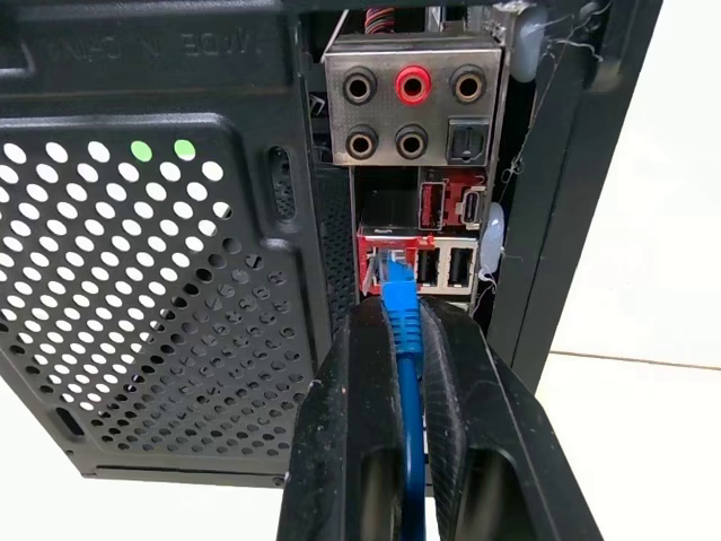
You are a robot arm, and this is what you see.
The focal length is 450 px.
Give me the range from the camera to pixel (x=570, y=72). It's 90 millimeters away.
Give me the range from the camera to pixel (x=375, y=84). It's 96 millimeters away.
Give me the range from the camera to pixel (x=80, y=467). It's 194 millimeters away.
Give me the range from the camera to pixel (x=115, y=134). It's 102 millimeters away.
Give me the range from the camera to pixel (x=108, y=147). It's 104 millimeters away.
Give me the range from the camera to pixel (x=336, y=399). It's 65 millimeters away.
